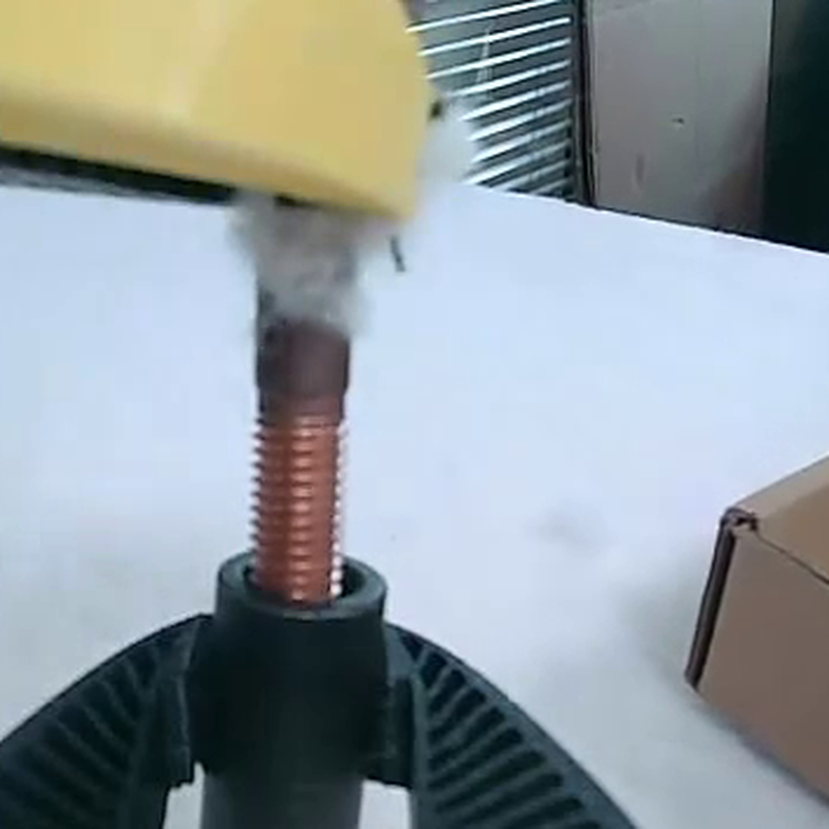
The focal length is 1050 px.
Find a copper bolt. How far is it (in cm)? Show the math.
Position in the image: (298, 354)
Opposite edges: (292, 603), (304, 324)
Apparent size = √((304 − 292)² + (603 − 324)²) = 279 px
Physical size ≈ 3.0 cm
Distance = focal length × physical size / apparent size = 1050 × 3.0 / 279 = 11.3 cm
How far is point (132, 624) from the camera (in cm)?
22.6
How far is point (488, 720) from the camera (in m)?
0.110
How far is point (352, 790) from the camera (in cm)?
12.2
